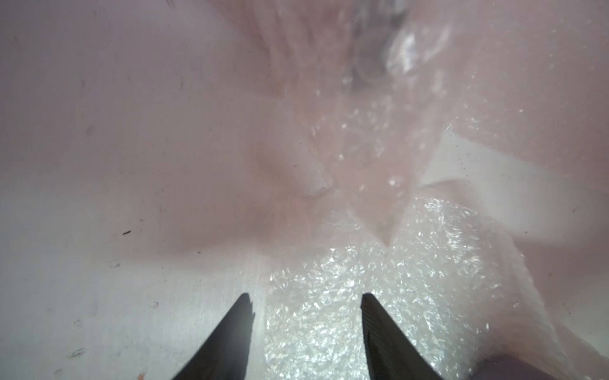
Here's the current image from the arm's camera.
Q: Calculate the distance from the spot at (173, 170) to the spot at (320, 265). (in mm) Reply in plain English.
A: The real-world distance between the spot at (173, 170) and the spot at (320, 265) is approximately 99 mm.
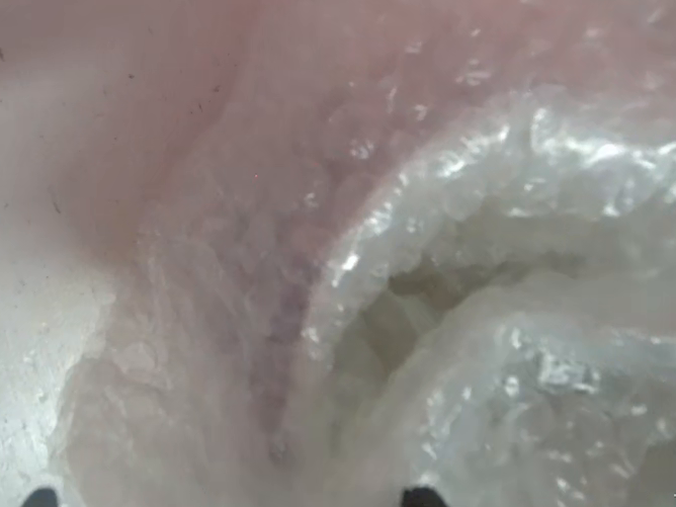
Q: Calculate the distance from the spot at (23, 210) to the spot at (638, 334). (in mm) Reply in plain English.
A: The real-world distance between the spot at (23, 210) and the spot at (638, 334) is approximately 131 mm.
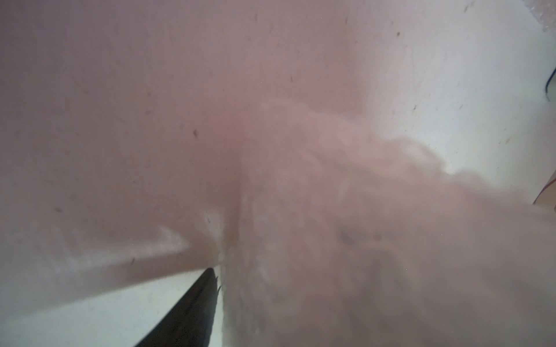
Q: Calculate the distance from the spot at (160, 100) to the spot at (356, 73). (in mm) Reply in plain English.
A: The real-world distance between the spot at (160, 100) and the spot at (356, 73) is approximately 82 mm.
